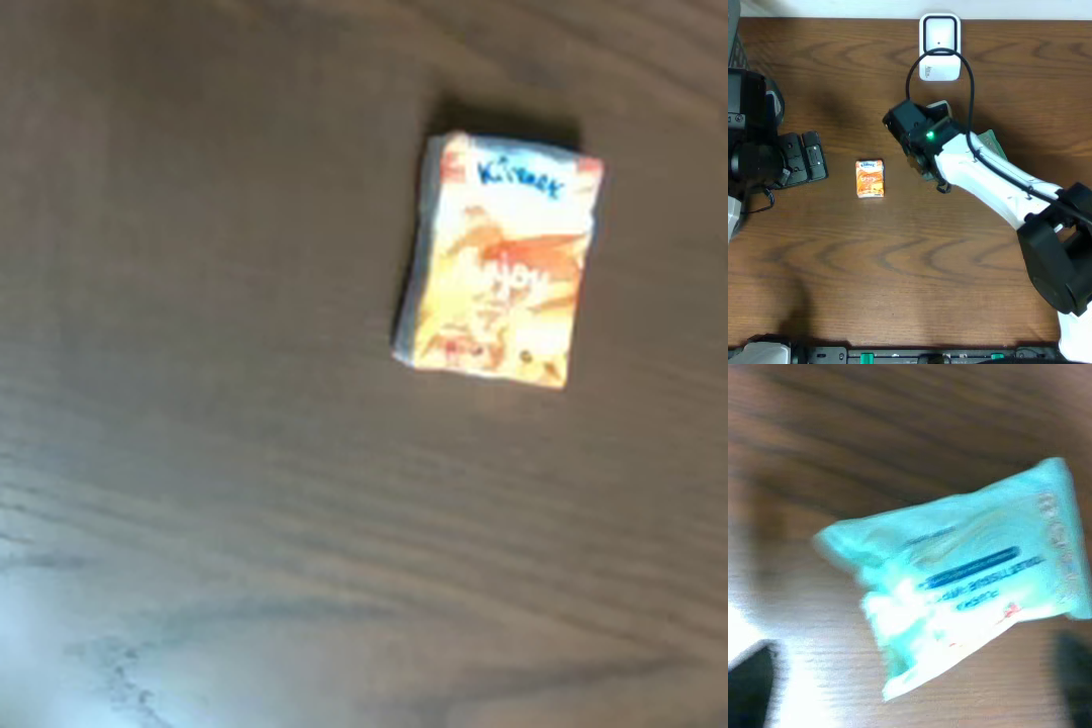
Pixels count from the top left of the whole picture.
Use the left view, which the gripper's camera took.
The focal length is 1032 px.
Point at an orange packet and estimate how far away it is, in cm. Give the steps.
Position in the image: (505, 258)
Endpoints: (477, 375), (515, 141)
Span in the image = sqrt((515 - 477)^2 + (375 - 141)^2) = 237 px
Real span ≈ 7.1 cm
Distance from the camera = focal length * real span / span in the image = 1032 * 7.1 / 237 = 30.9 cm
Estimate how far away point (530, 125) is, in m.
0.339
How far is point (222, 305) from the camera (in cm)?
33.1
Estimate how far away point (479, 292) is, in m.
0.312
